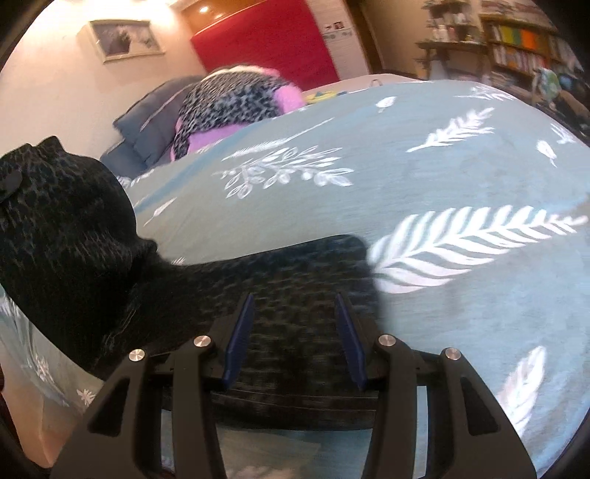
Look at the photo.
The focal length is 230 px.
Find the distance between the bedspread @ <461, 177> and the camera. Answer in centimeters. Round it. 22 cm.
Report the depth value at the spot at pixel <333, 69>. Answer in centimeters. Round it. 246 cm.
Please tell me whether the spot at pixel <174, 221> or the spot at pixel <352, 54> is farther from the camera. The spot at pixel <352, 54>.
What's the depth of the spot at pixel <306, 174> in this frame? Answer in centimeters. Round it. 36 cm.
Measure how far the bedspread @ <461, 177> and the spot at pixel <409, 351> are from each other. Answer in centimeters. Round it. 27 cm.
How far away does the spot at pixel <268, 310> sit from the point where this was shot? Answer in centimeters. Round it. 16 cm.
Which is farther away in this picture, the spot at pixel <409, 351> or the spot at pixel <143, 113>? The spot at pixel <143, 113>.
